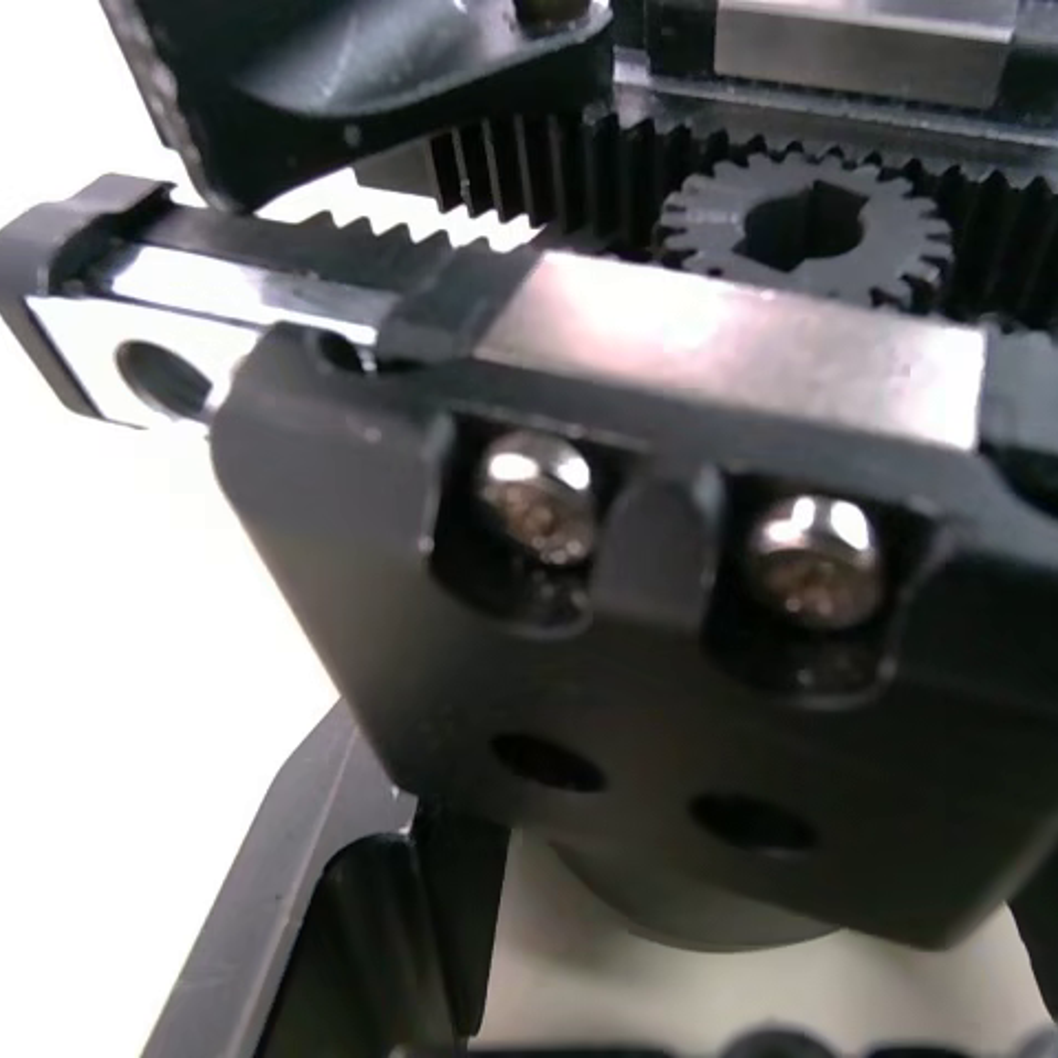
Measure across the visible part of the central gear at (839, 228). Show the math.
True size ≈ 2.0 cm
Endpoints: (671, 196), (950, 250)
Size in the image = √((950 - 671)² + (250 - 196)²) = 284 px
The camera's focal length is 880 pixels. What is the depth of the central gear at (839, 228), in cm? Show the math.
Depth = focal length × true size / size in the image = 880 × 2.0 / 284 = 6.2 cm
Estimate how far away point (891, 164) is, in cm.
6.6
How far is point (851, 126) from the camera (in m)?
0.068
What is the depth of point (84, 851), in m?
0.087
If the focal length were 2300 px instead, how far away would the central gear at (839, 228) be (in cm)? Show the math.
Depth = focal length × true size / size in the image = 2300 × 2.0 / 284 = 16.2 cm
